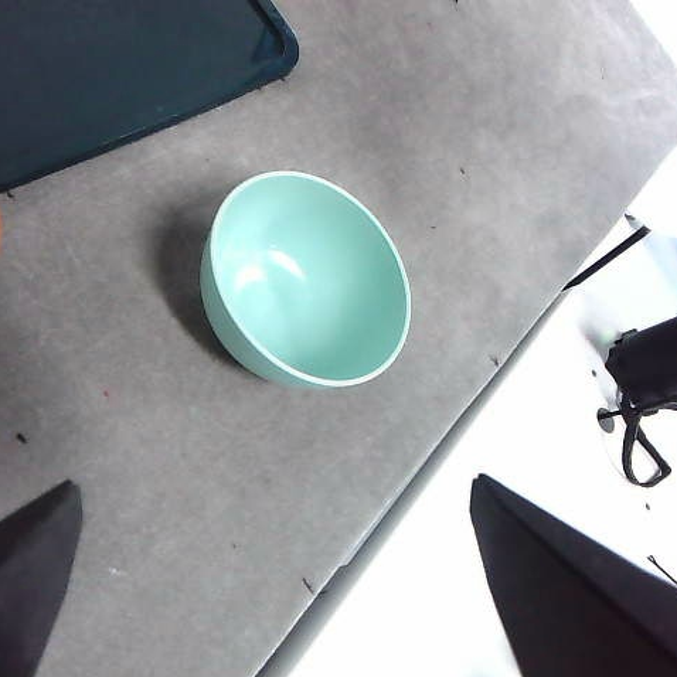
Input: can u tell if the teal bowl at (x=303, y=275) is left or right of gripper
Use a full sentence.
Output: To reach the teal bowl at (x=303, y=275), the hand has to go right.
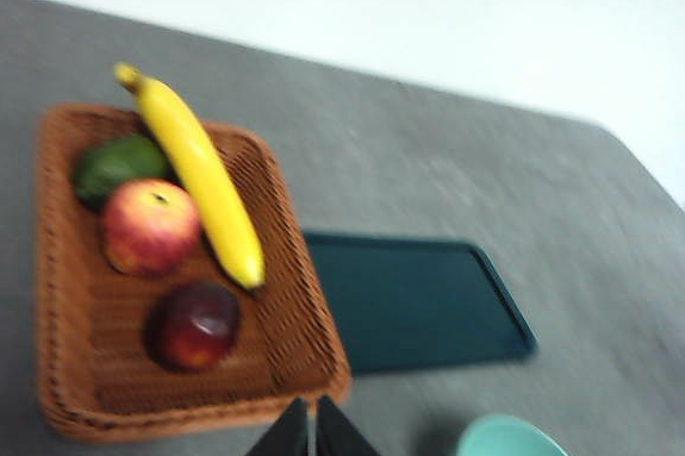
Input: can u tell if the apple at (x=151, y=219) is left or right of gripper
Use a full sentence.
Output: To reach the apple at (x=151, y=219), the hand has to go left.
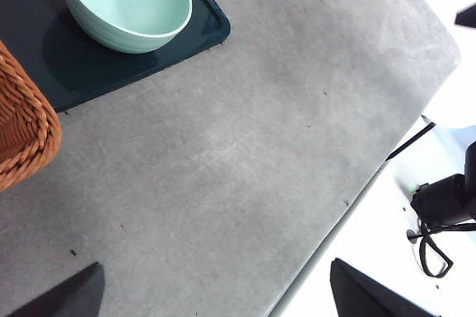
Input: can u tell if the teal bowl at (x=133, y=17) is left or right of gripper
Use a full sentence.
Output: To reach the teal bowl at (x=133, y=17), the hand has to go left.
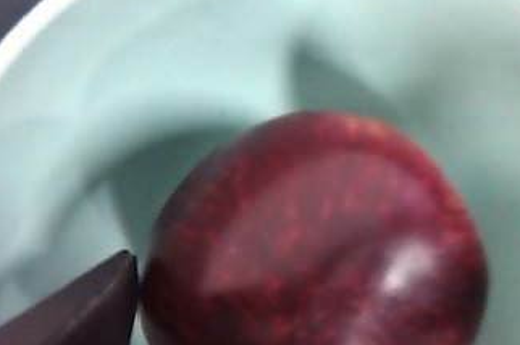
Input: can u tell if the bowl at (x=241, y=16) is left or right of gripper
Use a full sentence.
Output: To reach the bowl at (x=241, y=16), the hand has to go left.
